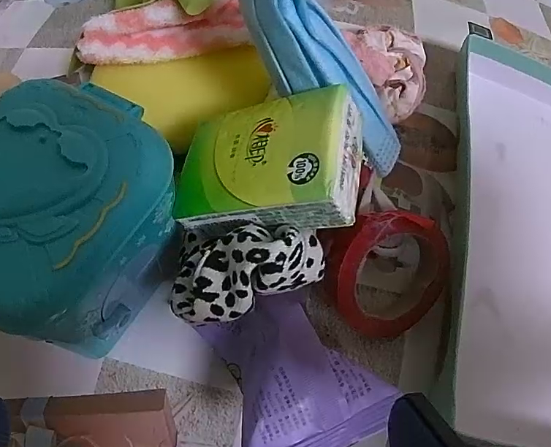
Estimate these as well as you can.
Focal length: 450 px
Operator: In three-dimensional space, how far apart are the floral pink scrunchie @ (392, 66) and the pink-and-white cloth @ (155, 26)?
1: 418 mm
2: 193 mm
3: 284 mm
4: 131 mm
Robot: 4: 131 mm
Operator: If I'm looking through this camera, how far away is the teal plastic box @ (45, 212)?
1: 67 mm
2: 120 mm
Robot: 2: 120 mm
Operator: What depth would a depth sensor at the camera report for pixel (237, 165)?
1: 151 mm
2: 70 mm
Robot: 1: 151 mm
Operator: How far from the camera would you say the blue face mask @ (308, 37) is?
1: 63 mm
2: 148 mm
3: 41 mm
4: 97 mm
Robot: 2: 148 mm
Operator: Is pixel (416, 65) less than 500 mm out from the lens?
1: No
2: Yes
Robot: 2: Yes
